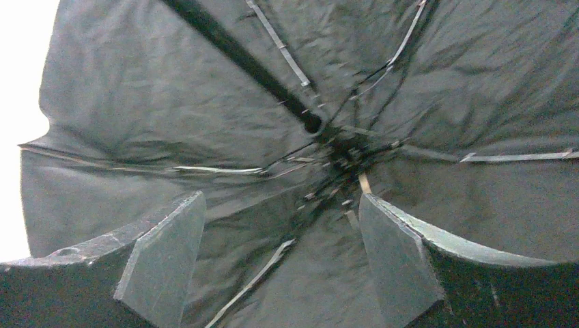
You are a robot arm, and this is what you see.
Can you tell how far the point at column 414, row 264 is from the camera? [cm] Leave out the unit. 8.6
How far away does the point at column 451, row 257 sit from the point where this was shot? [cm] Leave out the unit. 7.0
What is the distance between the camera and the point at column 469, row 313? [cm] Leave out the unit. 6.2
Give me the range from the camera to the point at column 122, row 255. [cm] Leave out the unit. 7.5
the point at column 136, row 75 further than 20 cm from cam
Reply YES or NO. YES
